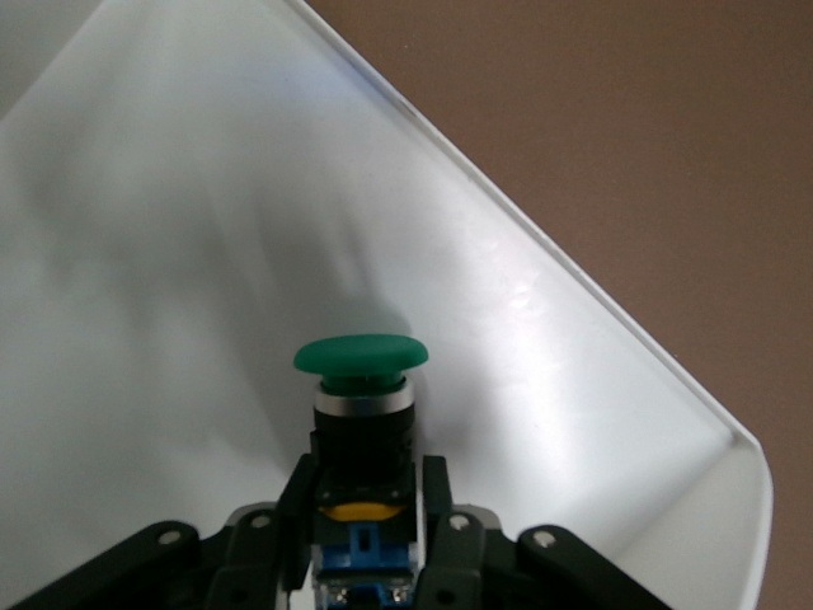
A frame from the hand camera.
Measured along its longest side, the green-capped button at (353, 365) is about 3.8 cm.
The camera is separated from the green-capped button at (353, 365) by 14.1 cm.
